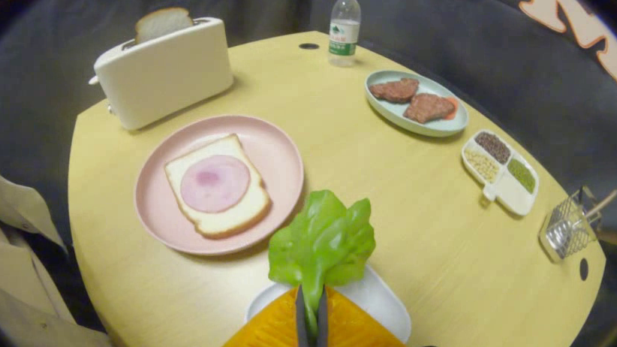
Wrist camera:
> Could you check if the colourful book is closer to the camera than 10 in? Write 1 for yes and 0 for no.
I'd need a view that shows the colourful book, and this one doesn't.
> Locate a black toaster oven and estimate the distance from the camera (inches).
I can't find the black toaster oven in this picture.
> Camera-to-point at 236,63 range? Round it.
20 in
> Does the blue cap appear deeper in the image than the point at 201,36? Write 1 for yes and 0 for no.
There isn't a blue cap in this view.
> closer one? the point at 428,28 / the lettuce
The lettuce
